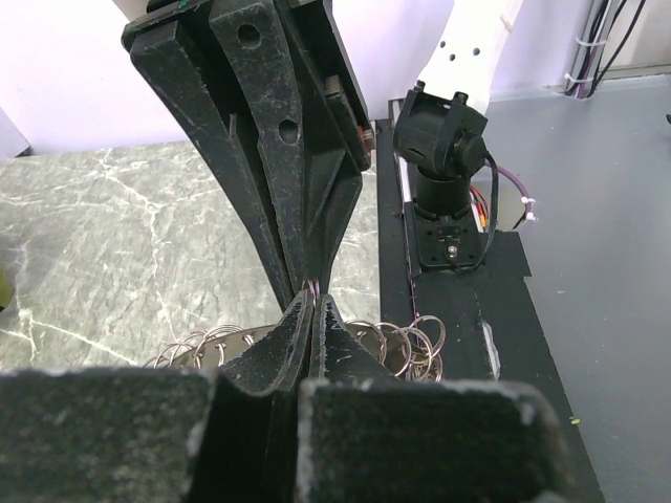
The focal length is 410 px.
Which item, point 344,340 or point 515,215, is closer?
point 344,340

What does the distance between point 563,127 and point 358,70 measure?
32.9 cm

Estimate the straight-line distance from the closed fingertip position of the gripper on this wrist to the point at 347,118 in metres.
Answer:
0.076

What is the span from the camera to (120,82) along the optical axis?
0.703 m

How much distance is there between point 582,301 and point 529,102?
0.395 metres

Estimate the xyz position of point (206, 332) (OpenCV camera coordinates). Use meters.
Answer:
(-0.136, 0.083, 0.433)

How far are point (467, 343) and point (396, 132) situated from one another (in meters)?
0.220

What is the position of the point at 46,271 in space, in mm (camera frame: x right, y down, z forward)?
(-382, 24, 539)

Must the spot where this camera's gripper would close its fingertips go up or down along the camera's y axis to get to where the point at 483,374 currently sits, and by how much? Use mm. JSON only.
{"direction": "down", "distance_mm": 89}

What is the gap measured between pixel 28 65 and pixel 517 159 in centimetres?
80.3

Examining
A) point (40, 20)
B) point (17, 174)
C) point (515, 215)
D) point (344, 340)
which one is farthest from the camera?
point (17, 174)

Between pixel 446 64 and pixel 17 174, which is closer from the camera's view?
pixel 446 64

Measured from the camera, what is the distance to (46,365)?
1.431 ft

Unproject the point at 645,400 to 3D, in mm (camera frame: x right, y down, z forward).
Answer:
(252, 119, 328)

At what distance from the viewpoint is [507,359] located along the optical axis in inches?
14.43

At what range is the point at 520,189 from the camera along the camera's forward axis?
0.511 metres

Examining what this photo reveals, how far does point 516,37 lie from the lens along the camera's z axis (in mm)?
629

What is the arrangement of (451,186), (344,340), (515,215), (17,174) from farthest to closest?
1. (17,174)
2. (515,215)
3. (451,186)
4. (344,340)

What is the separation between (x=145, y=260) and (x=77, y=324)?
0.107 meters

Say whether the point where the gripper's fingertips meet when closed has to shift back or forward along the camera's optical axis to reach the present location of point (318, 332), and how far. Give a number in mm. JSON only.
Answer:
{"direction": "back", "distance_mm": 45}

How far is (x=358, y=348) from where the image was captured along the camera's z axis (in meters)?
0.094

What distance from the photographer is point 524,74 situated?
67.2 centimetres

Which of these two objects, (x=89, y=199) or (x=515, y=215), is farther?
(x=89, y=199)

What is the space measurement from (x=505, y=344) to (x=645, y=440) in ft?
0.391

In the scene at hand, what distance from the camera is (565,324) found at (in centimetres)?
38.3

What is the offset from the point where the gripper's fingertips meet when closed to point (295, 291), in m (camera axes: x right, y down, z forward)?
(-0.010, -0.002, 0.017)

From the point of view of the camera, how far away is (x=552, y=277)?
42.1 cm
